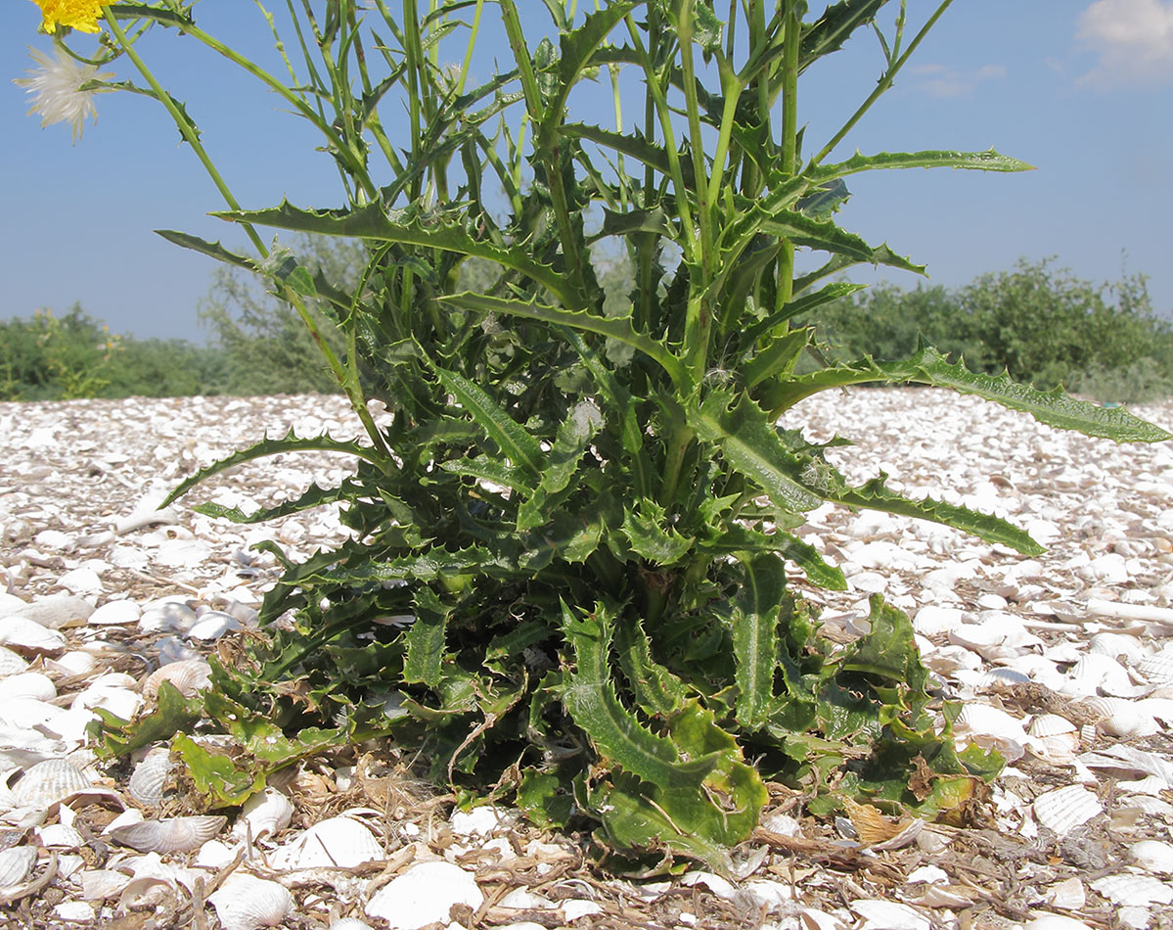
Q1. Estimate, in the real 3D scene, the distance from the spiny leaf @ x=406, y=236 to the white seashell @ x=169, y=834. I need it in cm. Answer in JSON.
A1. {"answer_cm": 19.8}

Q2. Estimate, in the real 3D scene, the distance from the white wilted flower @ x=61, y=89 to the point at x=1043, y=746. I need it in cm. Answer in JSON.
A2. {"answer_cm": 41.1}

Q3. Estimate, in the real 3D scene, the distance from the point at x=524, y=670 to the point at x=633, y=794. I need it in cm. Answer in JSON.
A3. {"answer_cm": 6.7}

